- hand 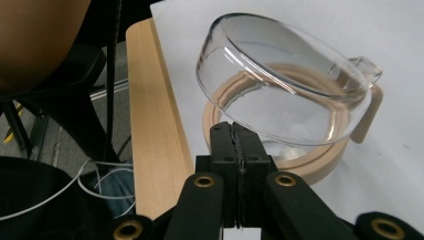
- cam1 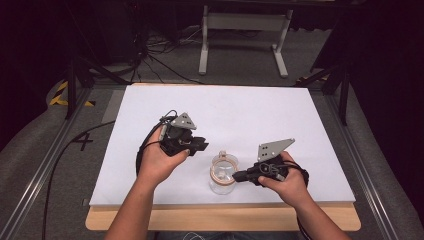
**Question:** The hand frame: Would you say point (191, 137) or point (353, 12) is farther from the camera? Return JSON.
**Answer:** {"estimate": "point (353, 12)"}

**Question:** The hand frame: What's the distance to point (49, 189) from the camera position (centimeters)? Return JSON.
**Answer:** {"estimate_cm": 24.4}

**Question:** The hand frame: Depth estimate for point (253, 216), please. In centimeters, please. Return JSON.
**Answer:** {"estimate_cm": 7.6}

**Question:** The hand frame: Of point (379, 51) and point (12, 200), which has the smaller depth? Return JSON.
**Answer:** {"estimate": "point (12, 200)"}

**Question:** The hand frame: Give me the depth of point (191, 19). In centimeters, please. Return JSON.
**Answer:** {"estimate_cm": 37.6}

